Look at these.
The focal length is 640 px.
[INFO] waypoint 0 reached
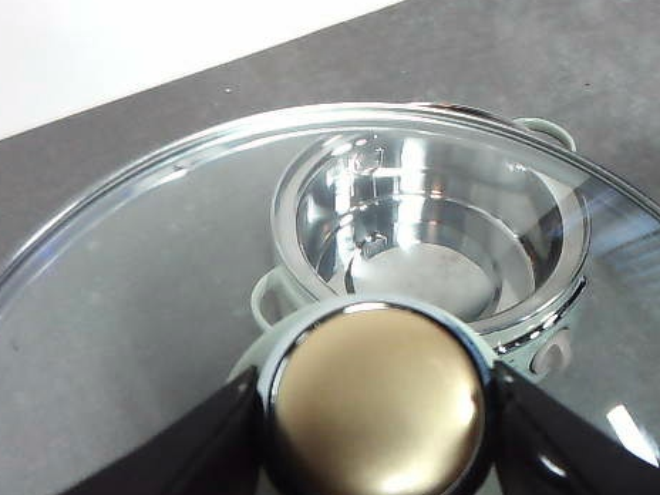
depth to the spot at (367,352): 112mm
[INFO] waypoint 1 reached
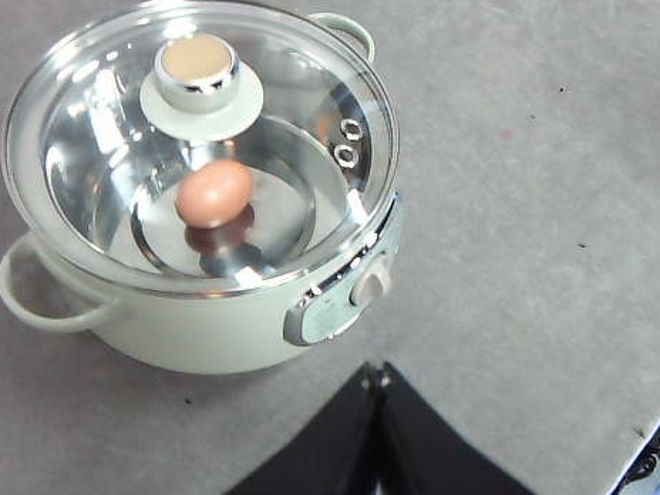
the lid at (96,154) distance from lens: 453mm
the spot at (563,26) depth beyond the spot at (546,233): 137mm
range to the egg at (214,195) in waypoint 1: 463mm
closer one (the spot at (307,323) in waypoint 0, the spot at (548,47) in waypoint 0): the spot at (307,323) in waypoint 0
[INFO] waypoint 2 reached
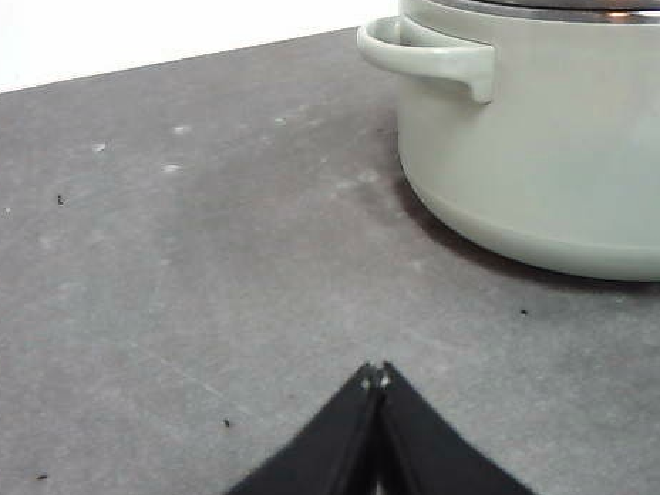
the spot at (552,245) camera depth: 292mm
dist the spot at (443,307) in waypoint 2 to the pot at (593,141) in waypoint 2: 108mm
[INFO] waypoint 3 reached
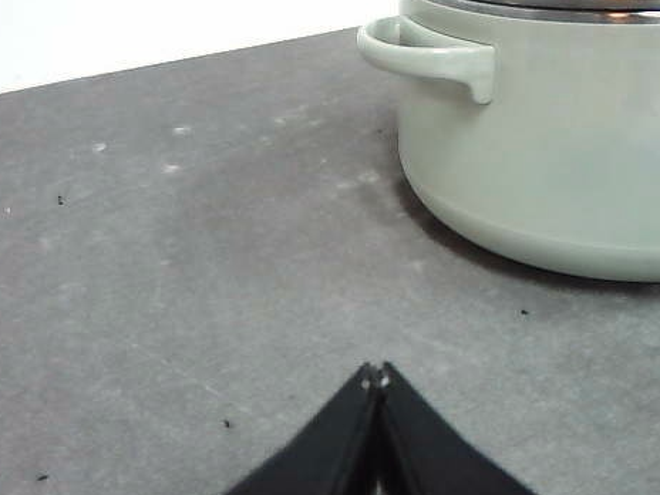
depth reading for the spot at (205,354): 310mm
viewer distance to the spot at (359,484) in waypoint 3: 102mm
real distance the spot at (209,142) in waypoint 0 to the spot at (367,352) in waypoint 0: 117mm
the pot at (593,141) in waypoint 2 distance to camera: 257mm
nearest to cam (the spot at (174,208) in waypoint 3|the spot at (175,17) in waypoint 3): the spot at (174,208) in waypoint 3
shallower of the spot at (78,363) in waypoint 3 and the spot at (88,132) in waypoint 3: the spot at (78,363) in waypoint 3
